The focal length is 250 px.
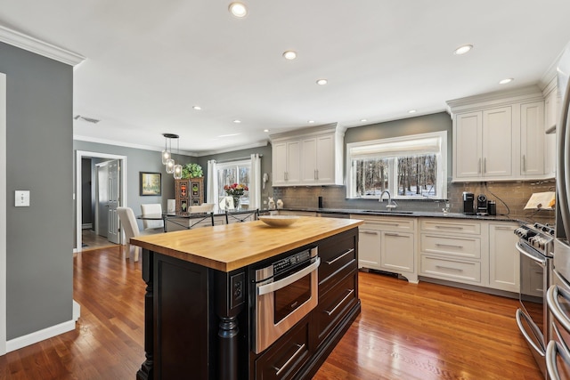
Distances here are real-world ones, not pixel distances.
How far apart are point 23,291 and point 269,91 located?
298cm

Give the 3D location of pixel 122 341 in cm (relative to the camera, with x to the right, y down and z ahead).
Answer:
(-133, 124, 205)

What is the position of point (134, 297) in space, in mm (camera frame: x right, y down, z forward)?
(-1734, 1245, 2887)

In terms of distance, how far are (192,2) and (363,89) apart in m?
2.07

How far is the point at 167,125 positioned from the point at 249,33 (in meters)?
3.21

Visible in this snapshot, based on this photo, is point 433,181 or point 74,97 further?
point 433,181

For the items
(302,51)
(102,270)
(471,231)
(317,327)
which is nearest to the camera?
(317,327)

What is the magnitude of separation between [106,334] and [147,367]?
97 cm

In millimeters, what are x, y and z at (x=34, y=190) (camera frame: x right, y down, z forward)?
(-2076, 0, 2068)

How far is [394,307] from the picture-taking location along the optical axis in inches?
105

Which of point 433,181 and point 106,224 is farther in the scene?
point 106,224

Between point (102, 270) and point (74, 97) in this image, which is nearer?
point (74, 97)

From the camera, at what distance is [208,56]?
2.28 meters

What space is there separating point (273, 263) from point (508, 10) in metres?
2.27

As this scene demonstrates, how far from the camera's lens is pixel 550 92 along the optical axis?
263 centimetres

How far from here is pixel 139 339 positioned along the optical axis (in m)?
2.07

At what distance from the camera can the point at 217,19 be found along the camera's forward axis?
1.79 metres

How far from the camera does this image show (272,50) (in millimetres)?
2182

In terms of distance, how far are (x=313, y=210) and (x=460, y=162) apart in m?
2.29

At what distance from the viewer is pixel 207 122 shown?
14.5 ft

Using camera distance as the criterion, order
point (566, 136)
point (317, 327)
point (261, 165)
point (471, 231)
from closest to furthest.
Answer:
1. point (566, 136)
2. point (317, 327)
3. point (471, 231)
4. point (261, 165)

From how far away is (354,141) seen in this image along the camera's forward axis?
463 centimetres

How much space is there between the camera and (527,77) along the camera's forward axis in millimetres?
2664
